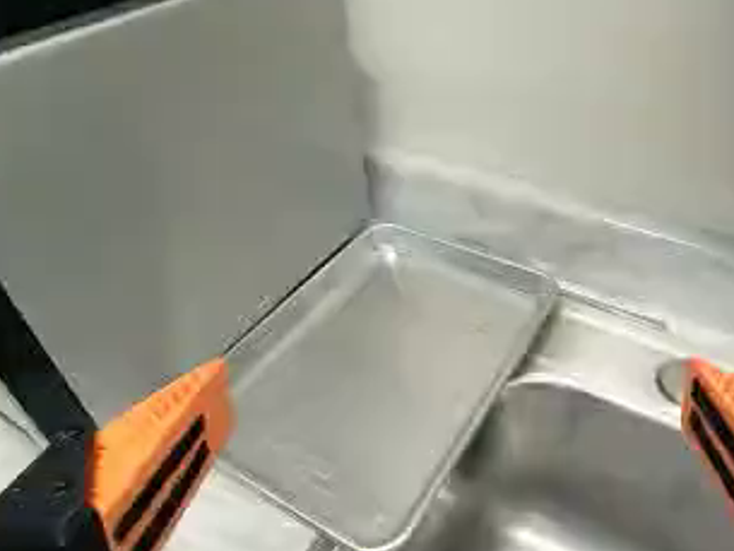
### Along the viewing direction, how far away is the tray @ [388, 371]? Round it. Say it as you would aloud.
Twenty-one inches

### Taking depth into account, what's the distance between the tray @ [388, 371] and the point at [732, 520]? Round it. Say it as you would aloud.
Thirteen inches

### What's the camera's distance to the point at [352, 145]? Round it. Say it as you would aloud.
Twenty-three inches

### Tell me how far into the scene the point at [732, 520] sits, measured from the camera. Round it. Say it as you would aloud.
Eighteen inches

